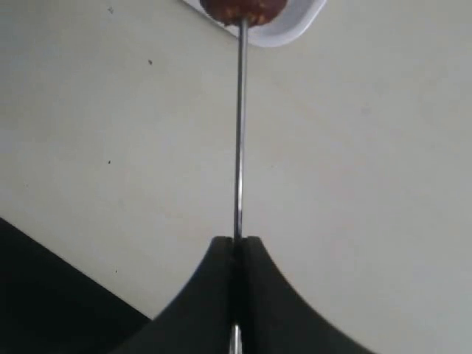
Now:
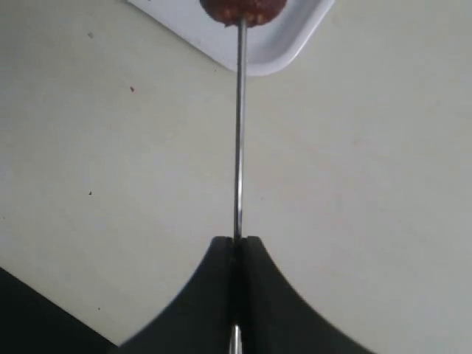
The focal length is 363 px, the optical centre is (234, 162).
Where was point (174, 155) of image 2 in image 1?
[189, 125]
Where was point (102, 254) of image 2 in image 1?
[120, 219]
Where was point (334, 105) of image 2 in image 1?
[342, 76]
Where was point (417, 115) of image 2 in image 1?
[422, 84]
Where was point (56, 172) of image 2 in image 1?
[77, 142]
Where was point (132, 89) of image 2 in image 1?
[150, 62]
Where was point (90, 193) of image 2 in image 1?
[109, 162]
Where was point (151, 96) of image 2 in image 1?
[168, 69]
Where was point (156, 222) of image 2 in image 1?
[172, 189]
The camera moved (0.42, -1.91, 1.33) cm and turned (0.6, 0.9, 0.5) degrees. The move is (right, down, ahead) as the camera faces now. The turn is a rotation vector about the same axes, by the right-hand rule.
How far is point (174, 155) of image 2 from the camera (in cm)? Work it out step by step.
Match in image 1: (189, 125)
Lens distortion: small
Corrected for the turn = (189, 125) rotated by (-0.6, -0.9, -0.5) degrees = (183, 129)
Parallax in y = 129 - 155 = -26 px
Pixels from centre = 129 - 162 = -33 px
Depth = (focal length * move down - pixels from centre * move ahead) / parallax = (363 * (-1.91) - (-33) * 1.33) / (-26) = (-693.33 - (-43.89)) / (-26) = -649.44 / (-26) = 25.0 cm
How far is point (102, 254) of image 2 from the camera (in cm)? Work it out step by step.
Match in image 1: (120, 219)
Lens distortion: small
Corrected for the turn = (120, 219) rotated by (-0.6, -0.9, -0.5) degrees = (114, 224)
Parallax in y = 224 - 254 = -30 px
Pixels from centre = 224 - 162 = 62 px
Depth = (focal length * move down - pixels from centre * move ahead) / parallax = (363 * (-1.91) - 62 * 1.33) / (-30) = (-693.33 - 82.46) / (-30) = -775.79 / (-30) = 25.9 cm
